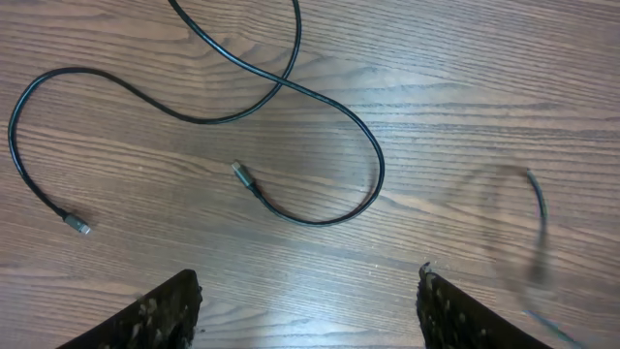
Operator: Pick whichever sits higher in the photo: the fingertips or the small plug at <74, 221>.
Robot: the small plug at <74, 221>
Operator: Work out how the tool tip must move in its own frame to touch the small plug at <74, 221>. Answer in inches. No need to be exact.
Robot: left: 10, down: 5, forward: 8
